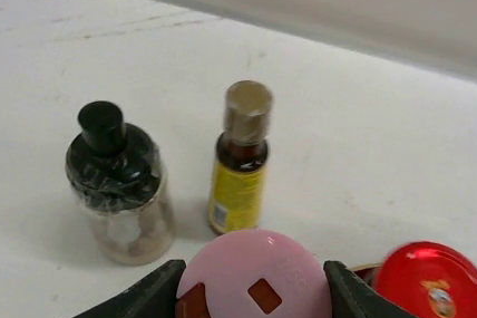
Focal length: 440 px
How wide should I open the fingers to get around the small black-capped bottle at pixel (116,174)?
0.056 m
